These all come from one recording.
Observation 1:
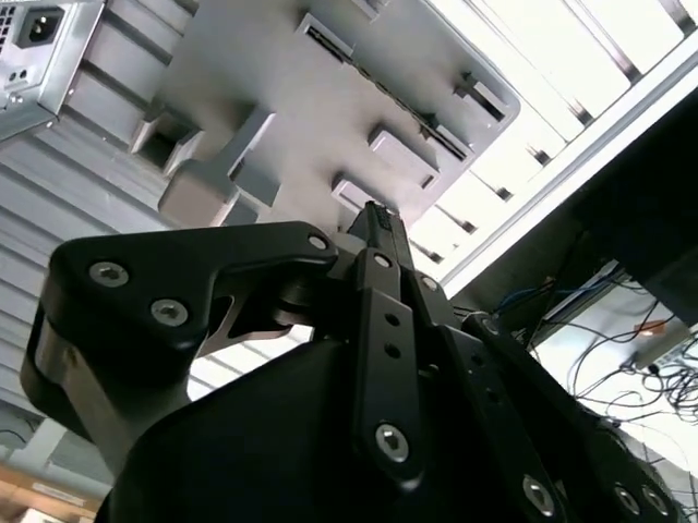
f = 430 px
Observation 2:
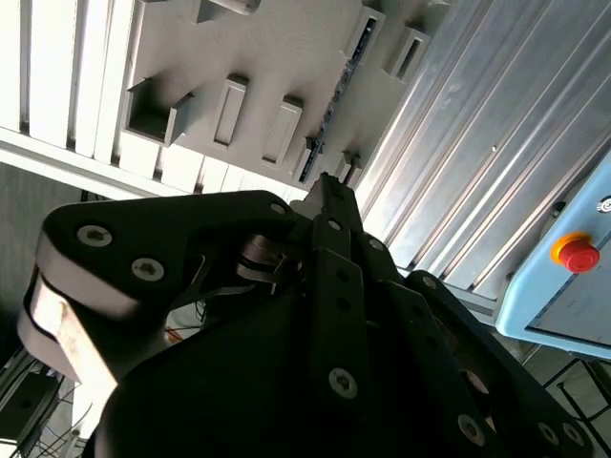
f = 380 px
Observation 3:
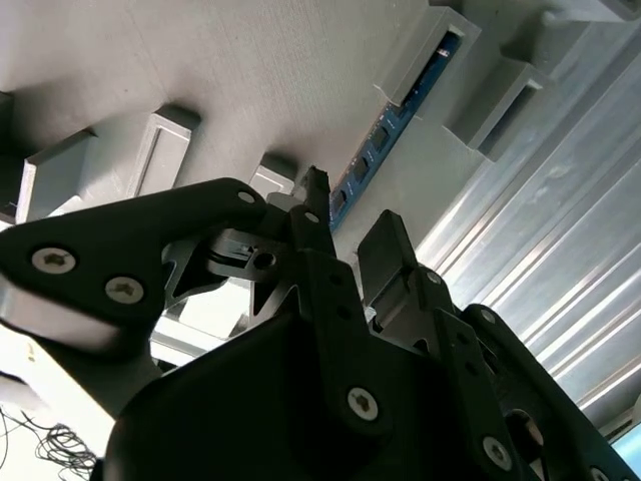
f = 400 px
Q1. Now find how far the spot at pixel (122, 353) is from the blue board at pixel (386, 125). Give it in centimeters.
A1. 12.8 cm

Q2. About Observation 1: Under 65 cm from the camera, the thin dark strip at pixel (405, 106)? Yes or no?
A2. yes

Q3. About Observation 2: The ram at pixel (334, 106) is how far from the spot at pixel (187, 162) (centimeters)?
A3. 14.5 cm

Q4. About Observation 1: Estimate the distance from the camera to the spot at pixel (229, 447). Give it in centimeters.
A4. 6.2 cm

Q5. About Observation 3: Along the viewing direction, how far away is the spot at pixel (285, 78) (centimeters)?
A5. 16.2 cm

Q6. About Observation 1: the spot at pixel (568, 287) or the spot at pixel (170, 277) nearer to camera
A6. the spot at pixel (170, 277)

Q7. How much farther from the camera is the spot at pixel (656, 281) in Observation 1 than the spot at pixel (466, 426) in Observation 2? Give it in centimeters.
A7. 89.0 cm

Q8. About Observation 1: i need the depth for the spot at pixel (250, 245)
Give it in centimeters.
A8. 10.1 cm

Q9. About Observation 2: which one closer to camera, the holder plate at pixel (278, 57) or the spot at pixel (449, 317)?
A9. the spot at pixel (449, 317)

